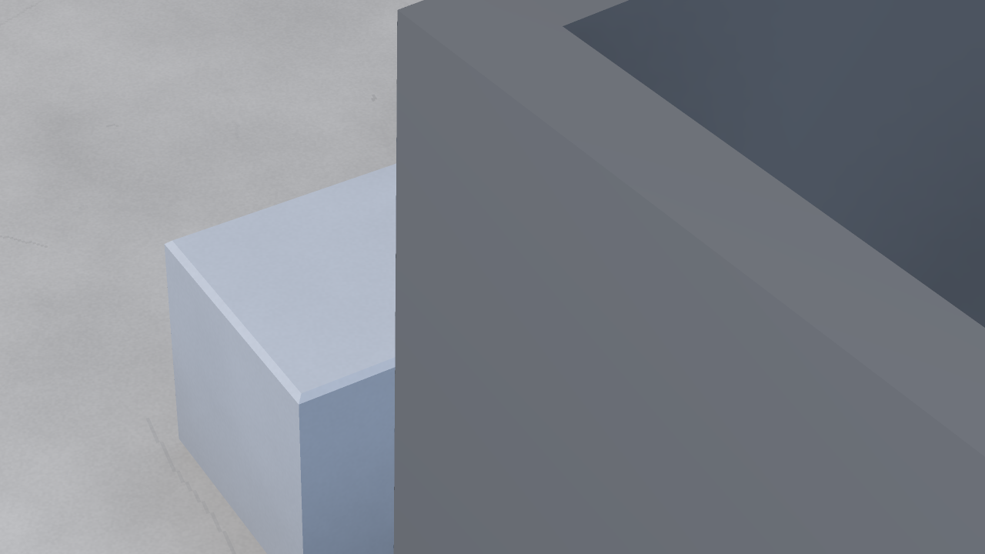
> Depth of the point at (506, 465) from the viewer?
About 27.1 cm
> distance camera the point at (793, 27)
About 27.7 cm
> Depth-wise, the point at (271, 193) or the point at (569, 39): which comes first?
The point at (569, 39)
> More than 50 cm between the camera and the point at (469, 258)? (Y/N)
N
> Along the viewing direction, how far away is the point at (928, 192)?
About 31.8 cm
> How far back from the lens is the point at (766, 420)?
About 22.3 cm
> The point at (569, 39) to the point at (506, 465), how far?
About 5.4 cm
